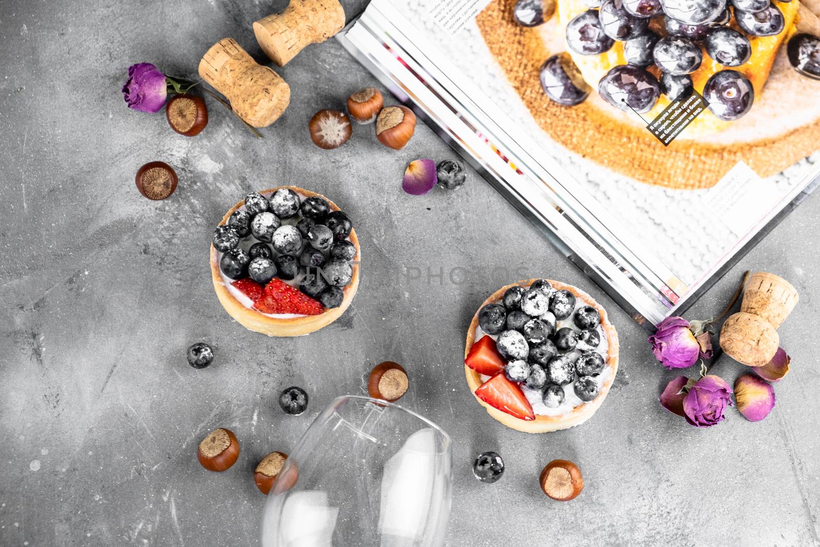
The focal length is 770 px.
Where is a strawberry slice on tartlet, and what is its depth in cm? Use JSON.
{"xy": [505, 397], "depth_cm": 36.0}
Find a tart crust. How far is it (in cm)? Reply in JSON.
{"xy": [548, 420], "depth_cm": 36.9}
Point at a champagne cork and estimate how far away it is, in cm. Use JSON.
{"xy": [245, 83], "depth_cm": 37.4}
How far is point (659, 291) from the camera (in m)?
0.393
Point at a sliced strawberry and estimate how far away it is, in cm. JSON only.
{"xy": [285, 300], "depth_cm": 34.8}
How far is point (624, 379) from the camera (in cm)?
40.8
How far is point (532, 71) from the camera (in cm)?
37.9
